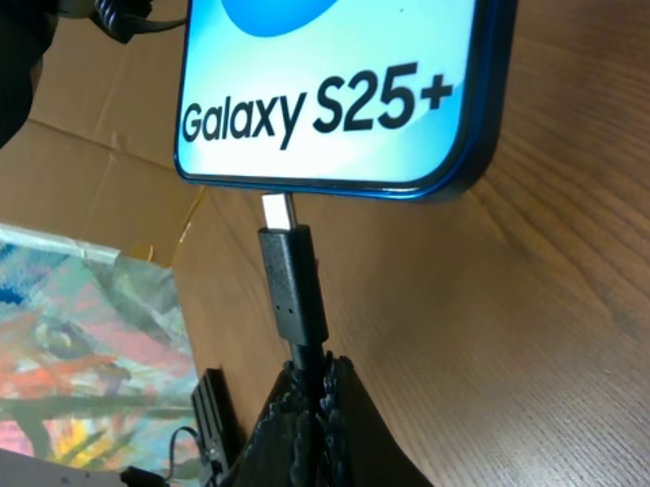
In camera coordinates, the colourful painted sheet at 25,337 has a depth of 89.0 centimetres.
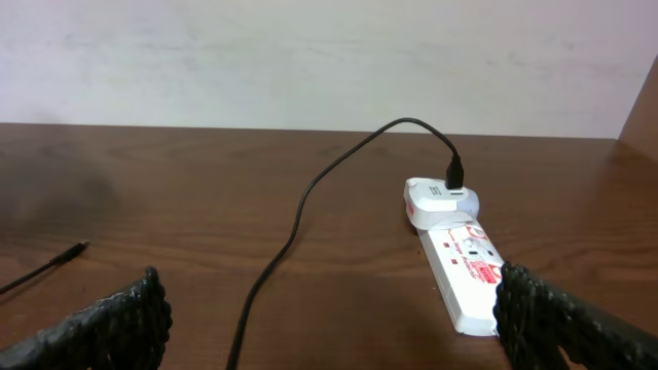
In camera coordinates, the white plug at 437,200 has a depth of 32.8 centimetres.
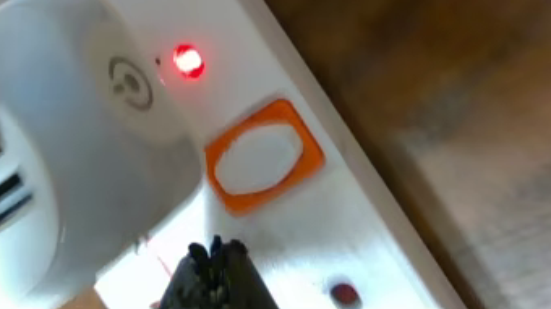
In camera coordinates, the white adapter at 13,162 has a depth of 7.2 centimetres.
